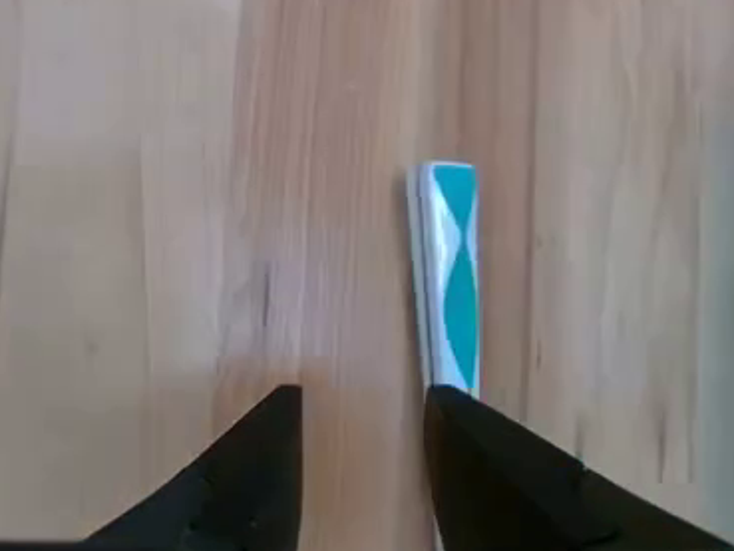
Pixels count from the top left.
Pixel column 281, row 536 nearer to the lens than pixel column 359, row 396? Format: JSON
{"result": true}
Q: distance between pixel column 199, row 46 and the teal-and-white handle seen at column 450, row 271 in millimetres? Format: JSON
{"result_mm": 75}
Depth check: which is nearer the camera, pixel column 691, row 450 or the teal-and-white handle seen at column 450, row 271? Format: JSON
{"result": "teal-and-white handle seen at column 450, row 271"}
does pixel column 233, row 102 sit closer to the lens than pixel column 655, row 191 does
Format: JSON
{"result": true}
